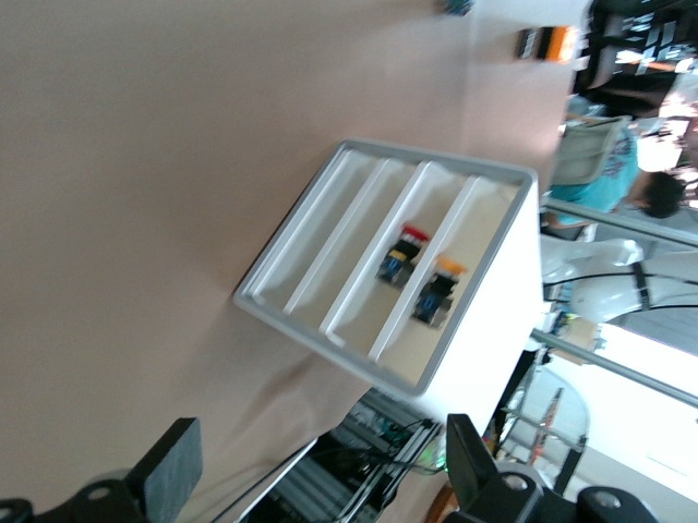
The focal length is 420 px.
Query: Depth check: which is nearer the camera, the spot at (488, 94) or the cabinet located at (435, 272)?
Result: The cabinet located at (435, 272).
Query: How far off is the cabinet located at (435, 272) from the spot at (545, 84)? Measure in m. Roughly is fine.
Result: 1.03 m.
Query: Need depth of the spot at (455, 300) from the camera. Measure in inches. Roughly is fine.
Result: 19 in.
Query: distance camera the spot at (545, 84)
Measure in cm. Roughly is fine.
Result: 122 cm.
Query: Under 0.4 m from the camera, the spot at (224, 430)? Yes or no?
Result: No.
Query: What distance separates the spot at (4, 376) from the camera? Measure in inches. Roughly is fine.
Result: 15 in.
